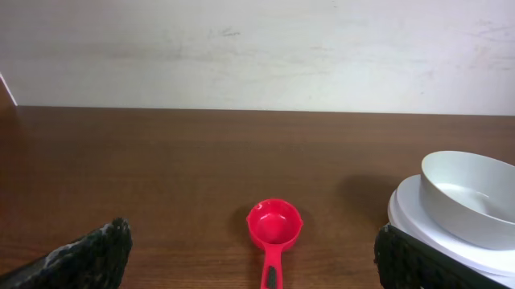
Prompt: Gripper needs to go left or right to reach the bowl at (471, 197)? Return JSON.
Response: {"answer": "right"}

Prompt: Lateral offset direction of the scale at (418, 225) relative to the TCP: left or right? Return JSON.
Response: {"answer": "right"}

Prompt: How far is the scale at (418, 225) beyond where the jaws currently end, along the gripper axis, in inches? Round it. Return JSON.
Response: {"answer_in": 6}

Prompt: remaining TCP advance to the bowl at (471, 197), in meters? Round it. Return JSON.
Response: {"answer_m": 0.18}

